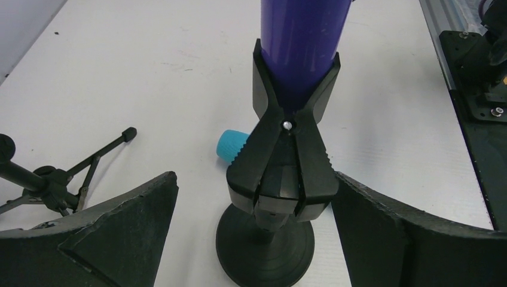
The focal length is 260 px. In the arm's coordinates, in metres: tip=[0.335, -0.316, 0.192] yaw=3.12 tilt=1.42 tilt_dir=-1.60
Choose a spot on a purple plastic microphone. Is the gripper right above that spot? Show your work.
Purple plastic microphone: at (301, 23)
Going straight down, the gripper lands at: (254, 178)
Offset right in the picture ≈ 0.017 m
Offset up in the picture ≈ 0.022 m
Picture right, in the arm's axes = (cos(yaw), sin(yaw)) = (cos(3.12), sin(3.12)) = (-1.000, 0.022)
Picture up, in the arm's axes = (-sin(yaw), cos(yaw)) = (-0.022, -1.000)
Move = offset right × picture right + offset up × picture up = 0.017 × (-1.000, 0.022) + 0.022 × (-0.022, -1.000) = (-0.017, -0.022) m
New position = tip + move = (0.335, -0.316) + (-0.017, -0.022) = (0.318, -0.338) m
Length of the move = √((-0.017)² + (-0.022)²) = 0.028 m
Lined up (within 0.02 m)? 0.028 ≥ 0.02, so no
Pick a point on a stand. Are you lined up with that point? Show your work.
Stand: at (45, 182)
Going straight down, the gripper lands at: (254, 178)
Offset right in the picture ≈ -0.199 m
Offset up in the picture ≈ 0.034 m
Picture right, in the arm's axes = (cos(yaw), sin(yaw)) = (cos(3.12), sin(3.12)) = (-1.000, 0.022)
Picture up, in the arm's axes = (-sin(yaw), cos(yaw)) = (-0.022, -1.000)
Move = offset right × picture right + offset up × picture up = -0.199 × (-1.000, 0.022) + 0.034 × (-0.022, -1.000) = (0.198, -0.038) m
New position = tip + move = (0.335, -0.316) + (0.198, -0.038) = (0.533, -0.354) m
Length of the move = √(0.198² + (-0.038)²) = 0.202 m
Lined up (within 0.02 m)? 0.202 ≥ 0.02, so no
